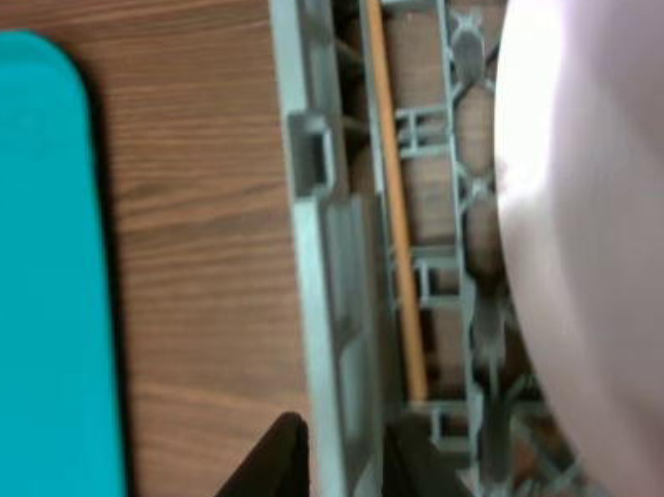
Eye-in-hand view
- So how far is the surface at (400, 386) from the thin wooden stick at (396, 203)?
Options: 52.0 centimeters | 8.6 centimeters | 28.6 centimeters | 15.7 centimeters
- 8.6 centimeters
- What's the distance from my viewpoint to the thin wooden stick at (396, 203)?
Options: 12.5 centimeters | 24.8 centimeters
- 24.8 centimeters
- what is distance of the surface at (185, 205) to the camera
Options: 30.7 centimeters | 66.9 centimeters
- 30.7 centimeters
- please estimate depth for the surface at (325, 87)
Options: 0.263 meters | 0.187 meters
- 0.187 meters
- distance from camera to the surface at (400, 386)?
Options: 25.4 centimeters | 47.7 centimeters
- 25.4 centimeters
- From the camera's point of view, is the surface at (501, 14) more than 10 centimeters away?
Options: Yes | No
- Yes
